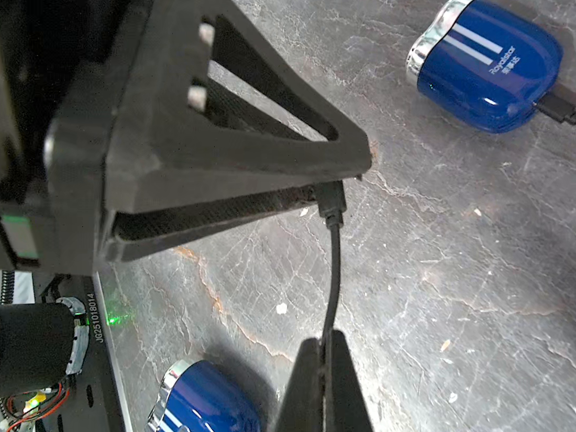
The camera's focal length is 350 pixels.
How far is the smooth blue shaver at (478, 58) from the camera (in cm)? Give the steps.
Real size ≈ 6.4 cm
Edges: (430, 26), (538, 98)
Size in the image = √((538 - 430)² + (98 - 26)²) = 130 px
Depth = focal length · real size / size in the image = 350 · 6.4 / 130 = 17.2 cm
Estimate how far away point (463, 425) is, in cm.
16.7
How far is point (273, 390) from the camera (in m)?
0.22
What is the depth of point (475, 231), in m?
0.19
